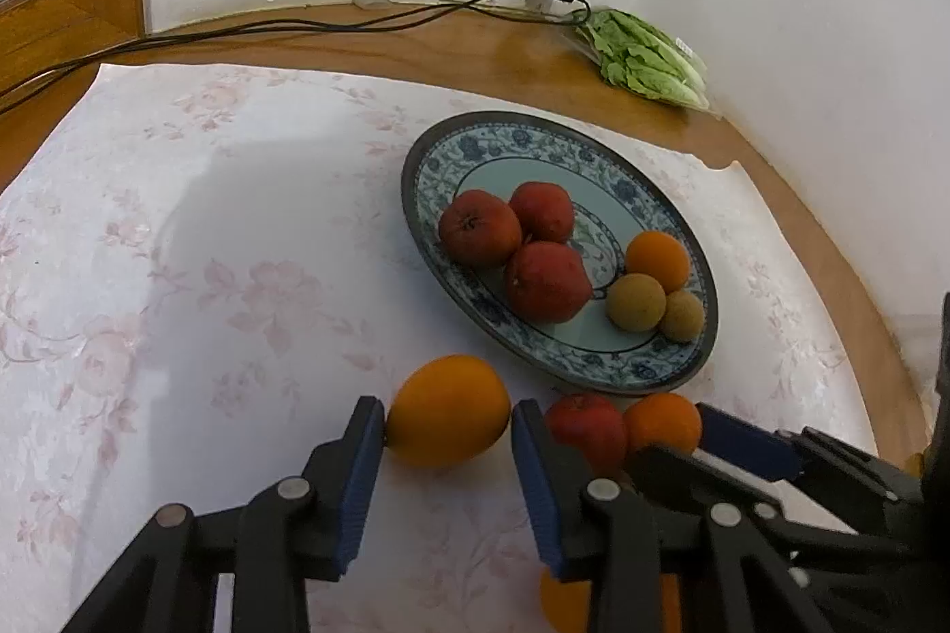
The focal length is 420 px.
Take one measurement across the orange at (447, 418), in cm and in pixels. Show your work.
Physical size ≈ 3.0 cm
Opposite edges: (418, 368), (470, 457)
Apparent size = √((470 − 418)² + (457 − 368)²) = 103 px
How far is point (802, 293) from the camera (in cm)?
25.8
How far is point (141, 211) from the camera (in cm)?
14.5
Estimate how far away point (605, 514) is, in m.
0.068
